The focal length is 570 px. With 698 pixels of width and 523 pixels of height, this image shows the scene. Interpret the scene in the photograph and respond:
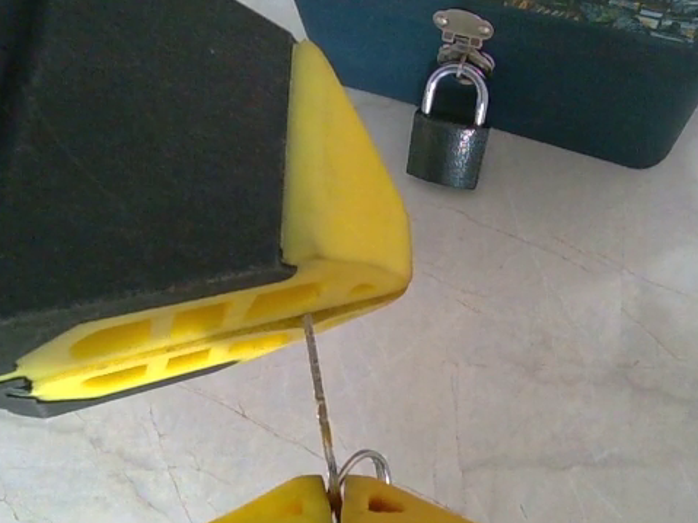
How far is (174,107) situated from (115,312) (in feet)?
0.083

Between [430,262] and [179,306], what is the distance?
0.194 m

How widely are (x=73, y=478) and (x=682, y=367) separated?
25.6 cm

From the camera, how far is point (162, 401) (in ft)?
0.820

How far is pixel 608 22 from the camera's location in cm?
19.0

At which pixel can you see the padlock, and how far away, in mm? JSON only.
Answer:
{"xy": [451, 144], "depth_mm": 243}

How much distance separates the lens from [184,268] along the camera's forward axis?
0.060 meters

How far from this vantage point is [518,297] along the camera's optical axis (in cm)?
23.7

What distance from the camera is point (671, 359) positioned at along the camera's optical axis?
0.217 m

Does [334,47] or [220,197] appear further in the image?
[334,47]

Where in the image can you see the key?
(321, 398)

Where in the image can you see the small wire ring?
(366, 461)

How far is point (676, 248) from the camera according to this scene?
23.2 centimetres

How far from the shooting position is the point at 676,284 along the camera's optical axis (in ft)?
0.744

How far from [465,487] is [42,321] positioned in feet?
0.635

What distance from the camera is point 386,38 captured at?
0.243 m

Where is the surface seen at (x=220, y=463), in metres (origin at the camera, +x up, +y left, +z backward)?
(-0.085, 0.054, -0.235)

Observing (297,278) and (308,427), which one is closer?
(297,278)

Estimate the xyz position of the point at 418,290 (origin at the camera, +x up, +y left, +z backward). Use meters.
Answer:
(-0.013, -0.030, -0.246)

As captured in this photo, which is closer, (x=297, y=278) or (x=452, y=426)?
(x=297, y=278)

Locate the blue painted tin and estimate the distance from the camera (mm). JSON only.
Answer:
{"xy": [554, 48], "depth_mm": 207}
